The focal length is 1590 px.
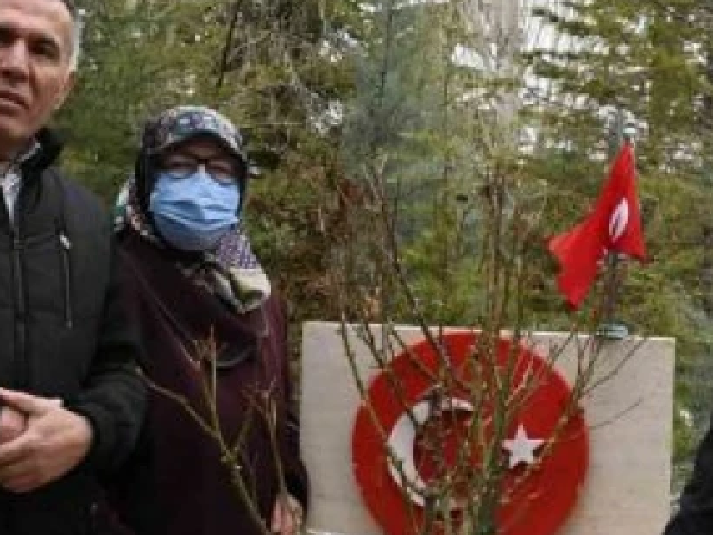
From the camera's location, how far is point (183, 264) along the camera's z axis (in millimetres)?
3813

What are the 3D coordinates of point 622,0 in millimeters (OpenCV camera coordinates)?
(2233, -2243, 13215)

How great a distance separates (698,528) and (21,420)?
1237 millimetres

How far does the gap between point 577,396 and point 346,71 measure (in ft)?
21.8

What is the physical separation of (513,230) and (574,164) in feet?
28.2

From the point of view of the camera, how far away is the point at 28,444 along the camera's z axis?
2891 millimetres

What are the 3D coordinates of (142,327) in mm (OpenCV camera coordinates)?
(-491, 137, 3703)

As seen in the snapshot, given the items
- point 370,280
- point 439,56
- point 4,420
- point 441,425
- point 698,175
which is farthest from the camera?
point 698,175

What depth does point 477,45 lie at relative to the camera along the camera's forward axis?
39.7 ft

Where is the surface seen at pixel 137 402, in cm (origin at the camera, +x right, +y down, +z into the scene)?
(-43, 27, 317)

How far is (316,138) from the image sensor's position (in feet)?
28.0

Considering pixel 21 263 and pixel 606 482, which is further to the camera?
pixel 606 482

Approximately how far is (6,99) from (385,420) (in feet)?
4.14

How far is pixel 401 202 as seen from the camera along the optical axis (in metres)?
7.31

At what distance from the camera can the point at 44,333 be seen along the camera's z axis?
3.06 meters

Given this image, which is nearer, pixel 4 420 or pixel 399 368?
pixel 4 420

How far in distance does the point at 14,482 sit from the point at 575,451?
1.50m

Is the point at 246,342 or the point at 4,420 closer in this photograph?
the point at 4,420

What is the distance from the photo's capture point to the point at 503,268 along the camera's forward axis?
10.4 feet

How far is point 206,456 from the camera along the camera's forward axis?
12.0 ft

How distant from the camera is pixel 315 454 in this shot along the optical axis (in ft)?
13.2

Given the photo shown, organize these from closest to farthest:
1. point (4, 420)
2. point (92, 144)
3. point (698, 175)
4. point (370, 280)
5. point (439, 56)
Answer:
1. point (4, 420)
2. point (370, 280)
3. point (92, 144)
4. point (439, 56)
5. point (698, 175)

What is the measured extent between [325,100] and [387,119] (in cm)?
164
